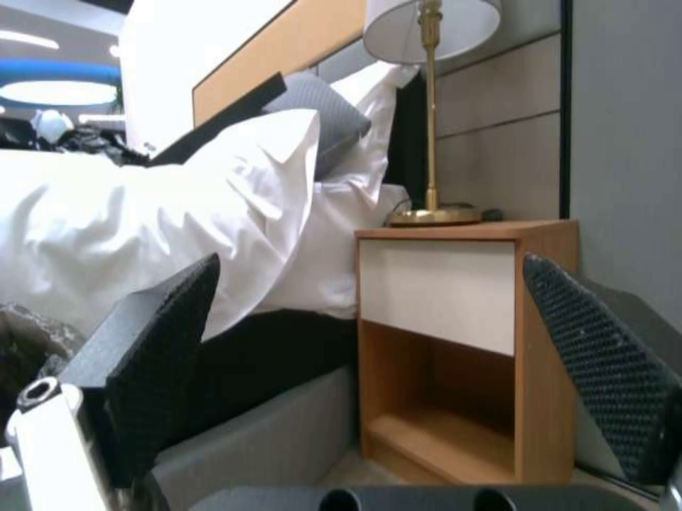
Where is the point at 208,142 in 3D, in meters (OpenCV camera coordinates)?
(-0.258, -0.164, 0.665)

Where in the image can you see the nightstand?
(455, 311)

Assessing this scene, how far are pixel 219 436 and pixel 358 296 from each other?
41.0 centimetres

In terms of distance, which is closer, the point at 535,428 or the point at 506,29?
the point at 535,428

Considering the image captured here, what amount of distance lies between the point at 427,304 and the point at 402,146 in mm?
452

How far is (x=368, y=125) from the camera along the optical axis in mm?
892

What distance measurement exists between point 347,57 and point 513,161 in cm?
66.0

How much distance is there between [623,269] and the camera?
0.736 metres

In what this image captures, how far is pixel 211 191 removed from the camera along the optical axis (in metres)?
0.617

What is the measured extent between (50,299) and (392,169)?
84.1cm

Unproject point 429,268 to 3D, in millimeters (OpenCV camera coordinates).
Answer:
(181, 20, 721)

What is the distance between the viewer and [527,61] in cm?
85.6

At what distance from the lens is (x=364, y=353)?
900mm

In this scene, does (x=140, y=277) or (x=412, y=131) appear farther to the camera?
(x=412, y=131)

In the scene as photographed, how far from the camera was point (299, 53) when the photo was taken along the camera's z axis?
56.98 inches

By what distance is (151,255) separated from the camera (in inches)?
20.76

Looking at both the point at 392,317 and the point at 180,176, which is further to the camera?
the point at 392,317

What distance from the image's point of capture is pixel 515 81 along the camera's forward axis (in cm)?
88.5
